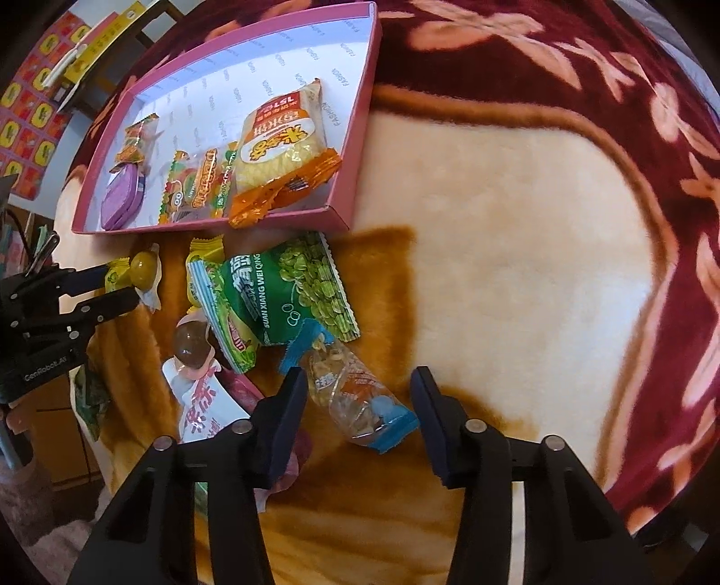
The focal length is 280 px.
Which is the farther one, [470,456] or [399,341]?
[399,341]

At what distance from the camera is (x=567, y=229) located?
10.9cm

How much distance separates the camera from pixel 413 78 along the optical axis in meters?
0.127

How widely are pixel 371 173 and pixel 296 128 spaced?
4.5 cm

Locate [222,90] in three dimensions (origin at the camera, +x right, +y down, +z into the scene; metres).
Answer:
(-0.110, -0.170, 0.152)

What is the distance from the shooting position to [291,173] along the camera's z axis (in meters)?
0.094

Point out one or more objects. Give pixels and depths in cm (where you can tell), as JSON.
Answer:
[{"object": "pink-rimmed white box", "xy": [360, 113], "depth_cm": 11.0}, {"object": "clear blue-ended snack bag", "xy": [356, 401]}, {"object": "green pea bag", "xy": [288, 293], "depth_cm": 10.7}, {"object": "orange cracker pack", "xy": [281, 144], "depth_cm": 9.6}]

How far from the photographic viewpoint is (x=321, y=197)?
111mm

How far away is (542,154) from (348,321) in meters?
0.139

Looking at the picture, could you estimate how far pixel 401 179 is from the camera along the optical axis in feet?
0.415

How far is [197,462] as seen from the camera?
6.2 centimetres

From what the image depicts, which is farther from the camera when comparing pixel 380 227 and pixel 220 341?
pixel 380 227

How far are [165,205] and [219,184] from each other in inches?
1.69

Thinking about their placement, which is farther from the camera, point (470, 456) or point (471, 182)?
point (471, 182)

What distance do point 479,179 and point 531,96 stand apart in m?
0.085

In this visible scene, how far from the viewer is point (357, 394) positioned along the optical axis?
0.332 ft

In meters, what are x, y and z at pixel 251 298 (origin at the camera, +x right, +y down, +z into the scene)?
(-0.043, -0.002, 0.104)

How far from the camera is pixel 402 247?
0.410ft
